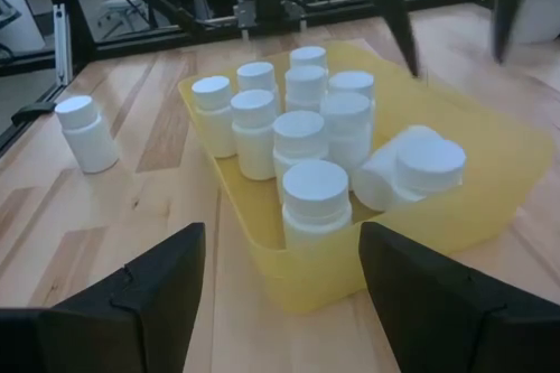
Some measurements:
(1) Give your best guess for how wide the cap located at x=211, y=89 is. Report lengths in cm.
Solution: 3.2 cm.
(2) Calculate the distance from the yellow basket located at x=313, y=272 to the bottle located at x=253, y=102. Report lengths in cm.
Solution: 15.0 cm.
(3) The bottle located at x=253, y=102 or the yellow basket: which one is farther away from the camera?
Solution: The bottle.
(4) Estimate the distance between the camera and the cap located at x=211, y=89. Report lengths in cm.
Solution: 32.5 cm.
